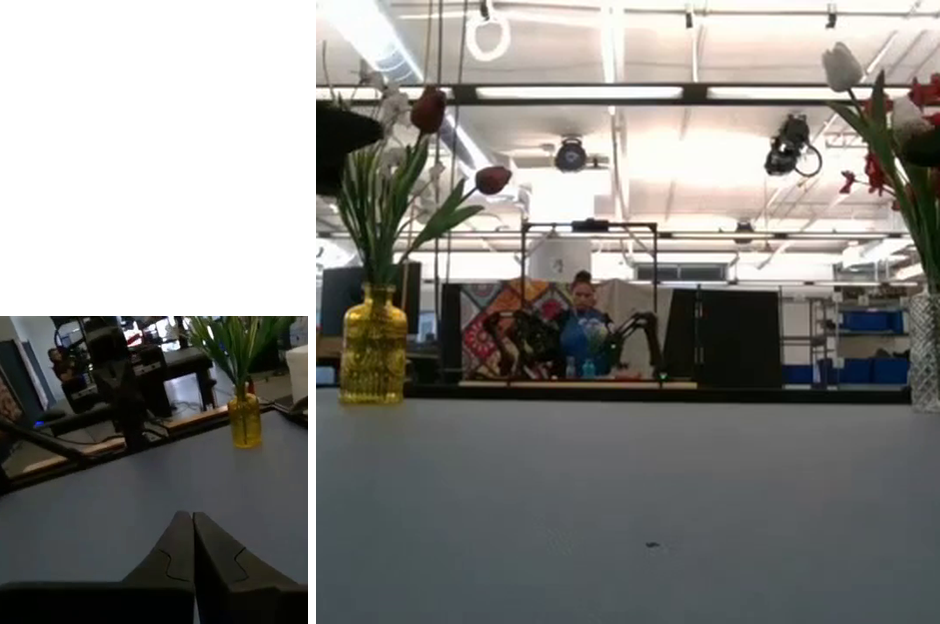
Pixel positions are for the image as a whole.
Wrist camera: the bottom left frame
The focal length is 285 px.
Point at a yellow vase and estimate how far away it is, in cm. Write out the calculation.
Position in the image: (246, 420)
Opposite edges: (242, 398), (248, 448)
Size in pixels = √((248 - 242)² + (448 - 398)²) = 50 px
True size ≈ 10.2 cm
Depth = focal length · true size / size in pixels = 285 · 10.2 / 50 = 58.1 cm
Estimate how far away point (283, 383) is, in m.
3.674
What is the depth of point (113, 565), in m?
0.387
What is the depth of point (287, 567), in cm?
31.5
